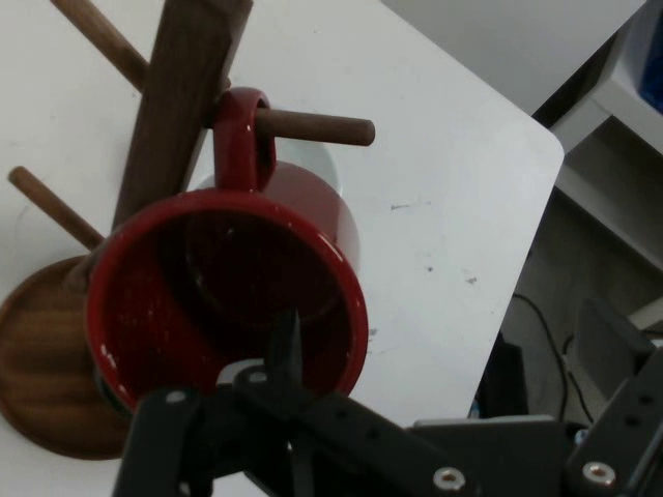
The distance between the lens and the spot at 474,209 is 68 centimetres.
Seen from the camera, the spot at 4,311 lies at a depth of 39 centimetres.
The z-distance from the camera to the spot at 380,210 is 62 centimetres.
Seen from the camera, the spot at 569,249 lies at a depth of 171 centimetres.
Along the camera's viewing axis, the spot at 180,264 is 26 centimetres out.
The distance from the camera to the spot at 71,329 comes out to 40 centimetres.
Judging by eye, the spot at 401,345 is 55 centimetres from the camera.
